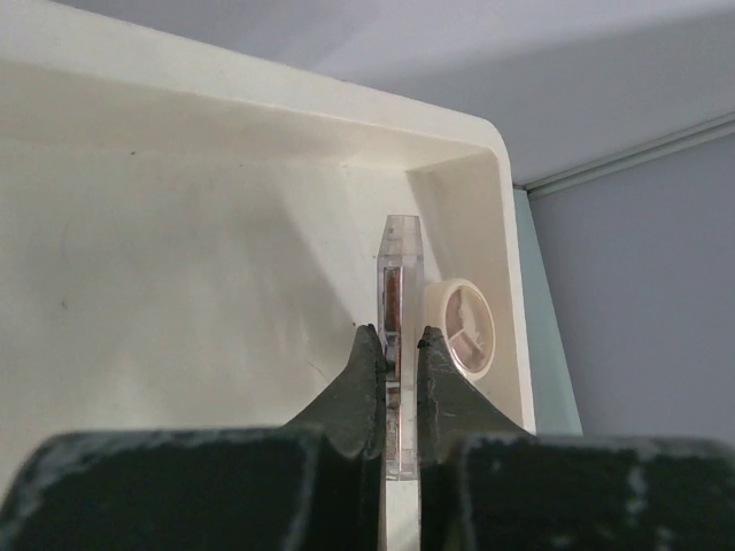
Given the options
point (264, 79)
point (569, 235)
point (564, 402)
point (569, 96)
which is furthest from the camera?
point (569, 235)

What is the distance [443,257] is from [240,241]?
0.395 ft

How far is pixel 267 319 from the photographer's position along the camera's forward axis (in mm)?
172

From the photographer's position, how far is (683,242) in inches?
31.44

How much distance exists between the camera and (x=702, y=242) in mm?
779

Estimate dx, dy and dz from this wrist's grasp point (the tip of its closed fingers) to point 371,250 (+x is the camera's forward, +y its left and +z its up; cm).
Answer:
(6.8, 0.9, 2.9)

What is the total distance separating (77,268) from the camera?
0.441 feet

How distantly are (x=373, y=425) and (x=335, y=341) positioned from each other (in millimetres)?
114

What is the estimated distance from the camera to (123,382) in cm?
13.6

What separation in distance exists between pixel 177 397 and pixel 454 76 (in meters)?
0.356

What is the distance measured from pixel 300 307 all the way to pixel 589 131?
621 mm

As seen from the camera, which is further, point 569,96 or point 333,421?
point 569,96

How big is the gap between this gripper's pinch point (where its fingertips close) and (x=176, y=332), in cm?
6.7

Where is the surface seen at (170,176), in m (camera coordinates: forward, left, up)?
(0.157, 0.060, 0.031)

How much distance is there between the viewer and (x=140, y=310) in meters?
0.143

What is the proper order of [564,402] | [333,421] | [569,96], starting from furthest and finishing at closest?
[564,402], [569,96], [333,421]

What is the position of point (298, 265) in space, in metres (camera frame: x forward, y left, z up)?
(0.186, 0.025, 0.004)

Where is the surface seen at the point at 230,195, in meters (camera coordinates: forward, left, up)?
(0.172, 0.046, 0.027)

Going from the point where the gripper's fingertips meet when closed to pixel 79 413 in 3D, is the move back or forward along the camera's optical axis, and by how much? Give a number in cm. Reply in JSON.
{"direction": "back", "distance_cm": 2.1}

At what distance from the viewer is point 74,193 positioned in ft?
0.451

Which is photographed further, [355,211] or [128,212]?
[355,211]

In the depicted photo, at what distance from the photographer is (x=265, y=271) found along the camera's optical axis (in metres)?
0.175

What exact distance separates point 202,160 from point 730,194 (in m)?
0.871

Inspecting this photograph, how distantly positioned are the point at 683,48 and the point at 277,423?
0.500 metres

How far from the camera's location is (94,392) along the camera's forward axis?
0.432 ft

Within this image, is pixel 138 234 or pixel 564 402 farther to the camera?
pixel 564 402

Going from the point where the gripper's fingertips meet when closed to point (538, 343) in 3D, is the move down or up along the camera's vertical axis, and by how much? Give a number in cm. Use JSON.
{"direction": "down", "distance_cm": 10.0}
